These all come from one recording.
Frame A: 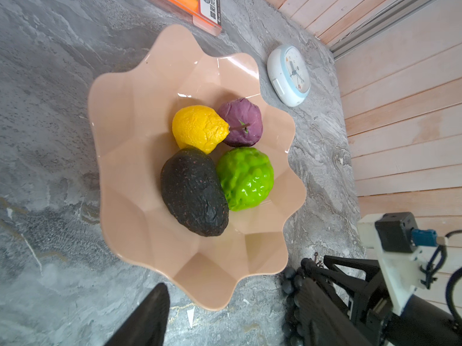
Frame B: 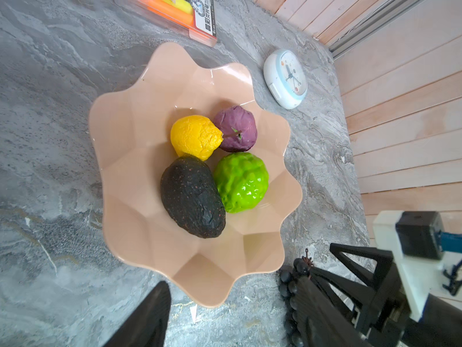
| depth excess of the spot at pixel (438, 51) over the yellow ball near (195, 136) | 10.7 inches |
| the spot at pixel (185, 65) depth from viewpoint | 8.5 inches |
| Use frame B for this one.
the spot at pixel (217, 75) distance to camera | 9.6 inches |
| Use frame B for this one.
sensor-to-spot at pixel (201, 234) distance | 8.1 inches |
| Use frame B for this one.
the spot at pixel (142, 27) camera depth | 10.0 inches |
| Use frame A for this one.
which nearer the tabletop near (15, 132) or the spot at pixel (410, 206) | the tabletop near (15, 132) |
